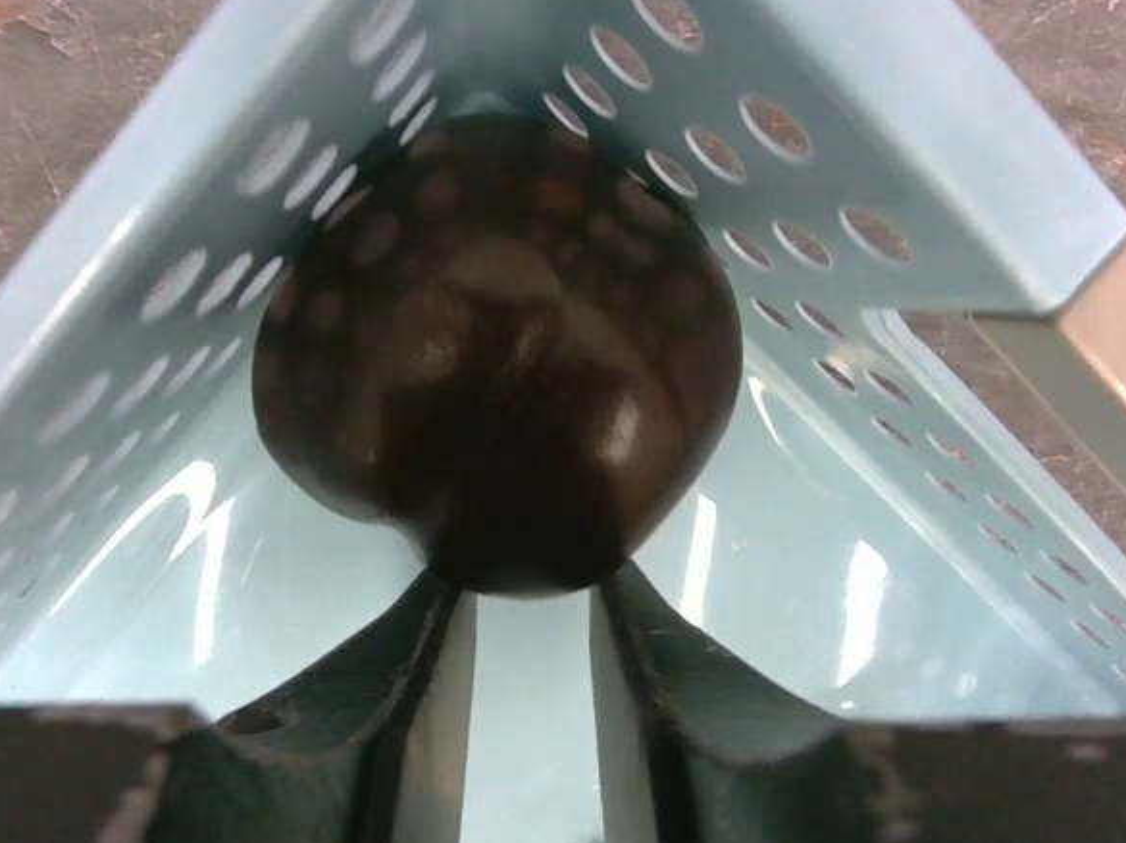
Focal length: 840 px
Operator: What does the dark maroon fruit measure across? A rough figure will do. Say it as you would aloud.
Robot: Six centimetres.
